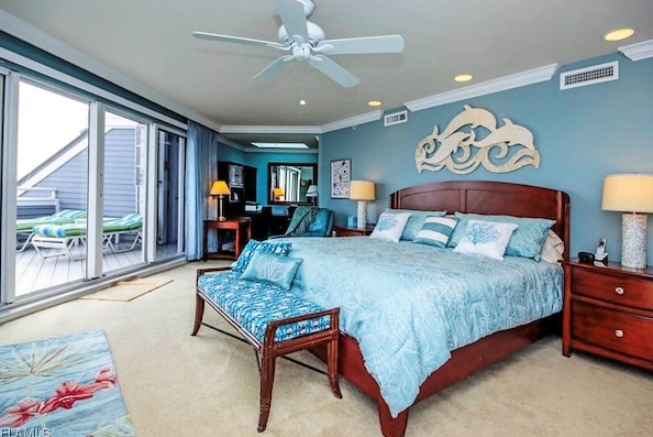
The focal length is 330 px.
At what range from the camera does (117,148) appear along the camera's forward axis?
500 cm

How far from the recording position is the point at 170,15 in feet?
8.09

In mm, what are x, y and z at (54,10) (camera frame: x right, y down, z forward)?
(-2061, -1577, 2484)

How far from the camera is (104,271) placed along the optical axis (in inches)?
172

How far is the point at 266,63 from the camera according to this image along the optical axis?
333 centimetres

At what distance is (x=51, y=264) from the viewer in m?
4.70

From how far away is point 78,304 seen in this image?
3494mm

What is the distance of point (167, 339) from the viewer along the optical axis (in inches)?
108

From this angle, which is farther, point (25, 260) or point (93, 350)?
point (25, 260)

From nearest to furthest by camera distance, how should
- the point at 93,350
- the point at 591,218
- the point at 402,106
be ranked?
the point at 93,350
the point at 591,218
the point at 402,106

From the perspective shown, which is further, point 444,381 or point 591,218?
point 591,218

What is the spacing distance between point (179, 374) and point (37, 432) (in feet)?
2.40

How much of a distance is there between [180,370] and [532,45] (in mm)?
3756

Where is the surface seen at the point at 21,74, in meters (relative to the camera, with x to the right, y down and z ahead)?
(-2.75, -1.30, 2.97)

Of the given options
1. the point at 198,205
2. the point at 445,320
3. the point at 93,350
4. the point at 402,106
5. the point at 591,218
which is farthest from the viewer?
the point at 198,205

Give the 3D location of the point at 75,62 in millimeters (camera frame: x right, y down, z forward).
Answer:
(-2516, -1568, 3295)

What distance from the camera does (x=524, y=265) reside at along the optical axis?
2540 mm

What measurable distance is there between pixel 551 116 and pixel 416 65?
4.69 ft

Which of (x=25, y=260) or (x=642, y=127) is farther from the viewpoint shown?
(x=25, y=260)

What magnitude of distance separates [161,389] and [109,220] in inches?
159

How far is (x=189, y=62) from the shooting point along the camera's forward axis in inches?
132

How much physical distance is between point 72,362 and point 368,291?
2100 millimetres

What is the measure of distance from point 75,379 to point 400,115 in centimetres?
455
